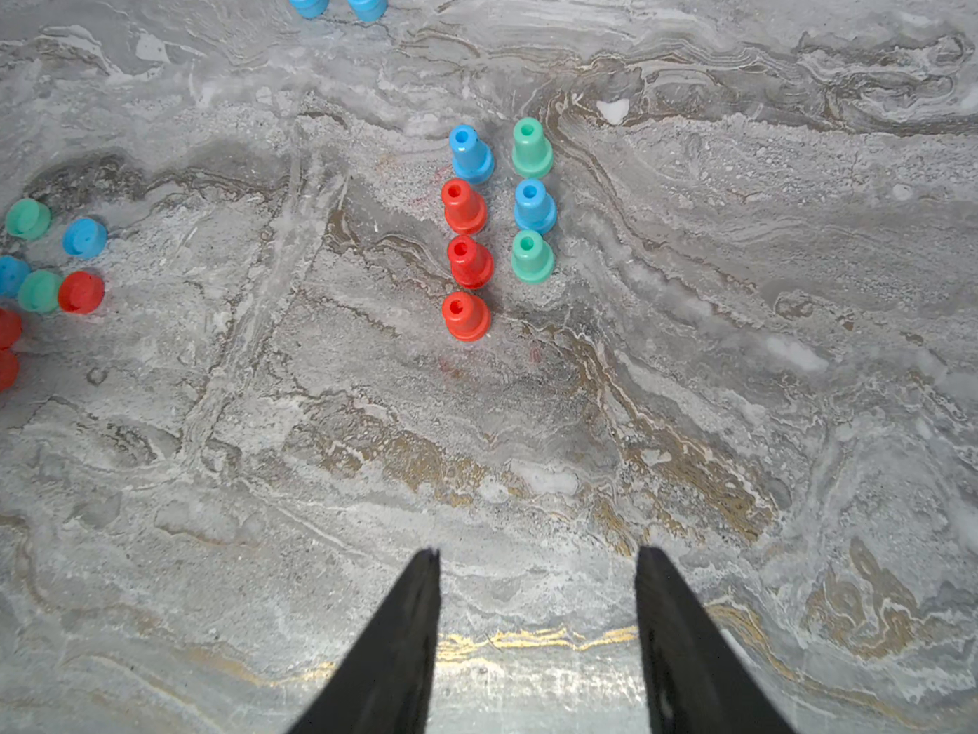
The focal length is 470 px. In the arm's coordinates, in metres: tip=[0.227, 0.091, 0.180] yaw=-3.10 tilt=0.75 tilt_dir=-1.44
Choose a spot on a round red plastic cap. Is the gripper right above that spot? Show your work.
Round red plastic cap: pixel (83, 288)
Where the gripper would land: (570, 503)
Error right in the image: about -0.322 m
Error up in the image: about 0.119 m
Image right, in the arm's axes = (cos(yaw), sin(yaw)) = (cos(-3.10), sin(-3.10)) = (-0.999, -0.042)
Image up, in the arm's axes = (-sin(yaw), cos(yaw)) = (0.042, -0.999)
Move = error right * image right + error up * image up = -0.322 * (-0.999, -0.042) + 0.119 * (0.042, -0.999) = (0.327, -0.105) m
Goal = tip + move = (0.227, 0.091) + (0.327, -0.105) = (0.554, -0.014) m
Distance to move = sqrt(0.327^2 + (-0.105)^2) = 0.343 m
Lined up (within 0.02 m)? 0.343 >= 0.02, so no
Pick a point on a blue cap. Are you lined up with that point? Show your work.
Blue cap: pixel (83, 241)
Where the gripper would land: (570, 503)
Error right in the image: about -0.330 m
Error up in the image: about 0.149 m
Image right, in the arm's axes = (cos(yaw), sin(yaw)) = (cos(-3.10), sin(-3.10)) = (-0.999, -0.042)
Image up, in the arm's axes = (-sin(yaw), cos(yaw)) = (0.042, -0.999)
Move = error right * image right + error up * image up = -0.330 * (-0.999, -0.042) + 0.149 * (0.042, -0.999) = (0.336, -0.135) m
Goal = tip + move = (0.227, 0.091) + (0.336, -0.135) = (0.563, -0.044) m
Distance to move = sqrt(0.336^2 + (-0.135)^2) = 0.362 m
Lined up (within 0.02 m)? 0.362 >= 0.02, so no
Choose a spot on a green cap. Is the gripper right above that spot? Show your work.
Green cap: pixel (532, 255)
Where the gripper would land: (570, 503)
Error right in the image: about -0.020 m
Error up in the image: about 0.120 m
Image right, in the arm's axes = (cos(yaw), sin(yaw)) = (cos(-3.10), sin(-3.10)) = (-0.999, -0.042)
Image up, in the arm's axes = (-sin(yaw), cos(yaw)) = (0.042, -0.999)
Move = error right * image right + error up * image up = -0.020 * (-0.999, -0.042) + 0.120 * (0.042, -0.999) = (0.025, -0.119) m
Goal = tip + move = (0.227, 0.091) + (0.025, -0.119) = (0.252, -0.028) m
Distance to move = sqrt(0.025^2 + (-0.119)^2) = 0.122 m
Lined up (within 0.02 m)? 0.122 >= 0.02, so no
